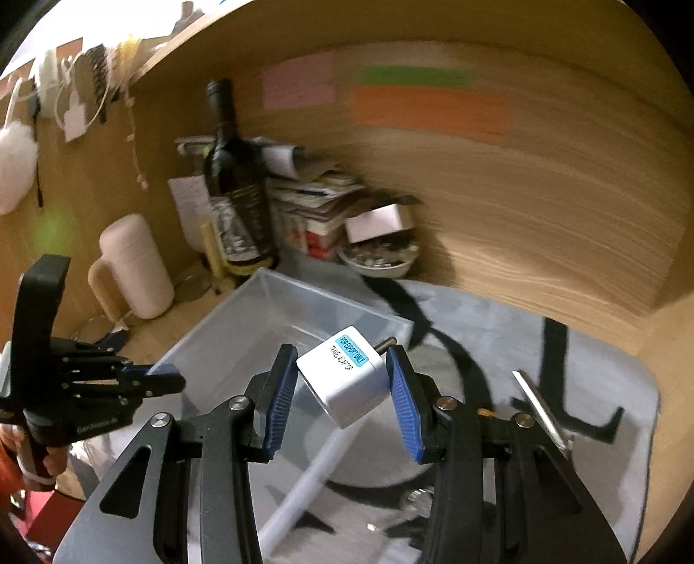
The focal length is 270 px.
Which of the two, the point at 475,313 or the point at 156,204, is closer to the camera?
the point at 475,313

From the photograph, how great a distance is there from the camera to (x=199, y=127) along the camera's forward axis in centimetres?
36.1

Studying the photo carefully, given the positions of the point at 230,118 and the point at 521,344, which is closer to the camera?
the point at 230,118

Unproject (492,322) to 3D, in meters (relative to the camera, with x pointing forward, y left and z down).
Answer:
(0.293, -0.188, 0.043)

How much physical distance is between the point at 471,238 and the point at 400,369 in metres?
0.31

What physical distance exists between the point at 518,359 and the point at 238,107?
60.8 centimetres

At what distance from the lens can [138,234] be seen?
282 mm

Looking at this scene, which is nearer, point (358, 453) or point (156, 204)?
point (358, 453)

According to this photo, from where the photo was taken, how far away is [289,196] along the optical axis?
32.0cm

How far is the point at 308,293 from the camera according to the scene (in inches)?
9.83

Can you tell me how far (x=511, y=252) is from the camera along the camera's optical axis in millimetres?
318

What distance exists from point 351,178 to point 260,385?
0.34m

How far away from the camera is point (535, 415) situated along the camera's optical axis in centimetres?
19.4

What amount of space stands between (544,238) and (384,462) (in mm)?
329

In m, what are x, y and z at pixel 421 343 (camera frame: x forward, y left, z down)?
(0.282, -0.089, 0.061)

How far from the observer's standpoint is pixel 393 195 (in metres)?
0.37

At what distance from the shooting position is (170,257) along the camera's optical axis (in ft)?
1.34
